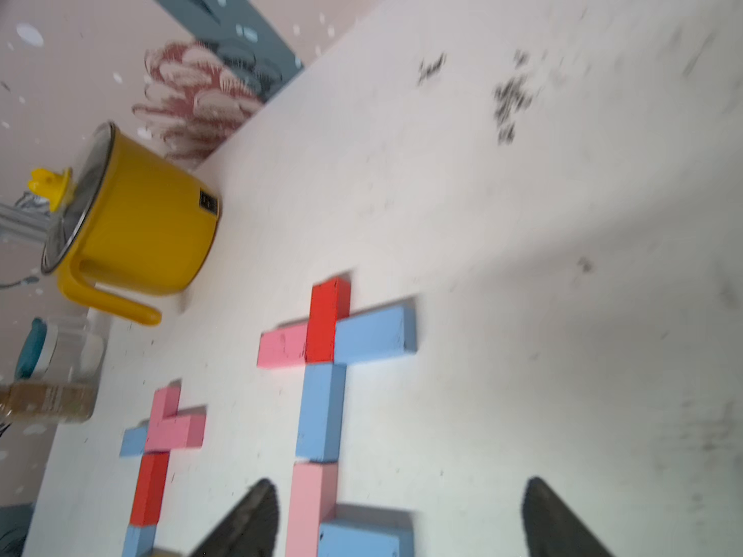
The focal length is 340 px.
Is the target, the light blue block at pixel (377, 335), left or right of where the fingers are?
left
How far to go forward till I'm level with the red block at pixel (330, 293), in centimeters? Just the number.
17.6
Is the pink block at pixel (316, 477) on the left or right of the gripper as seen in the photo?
left
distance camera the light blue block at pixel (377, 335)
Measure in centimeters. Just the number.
22.7
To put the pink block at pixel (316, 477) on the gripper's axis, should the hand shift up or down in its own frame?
down
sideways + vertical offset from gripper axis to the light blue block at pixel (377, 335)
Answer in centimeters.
left: 1.7, down: 3.2
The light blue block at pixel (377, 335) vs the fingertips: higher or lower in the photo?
higher
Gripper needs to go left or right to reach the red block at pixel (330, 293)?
left
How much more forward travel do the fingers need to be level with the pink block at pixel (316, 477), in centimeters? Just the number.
9.0
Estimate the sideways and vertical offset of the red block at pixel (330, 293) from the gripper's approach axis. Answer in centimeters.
left: 5.6, down: 2.5
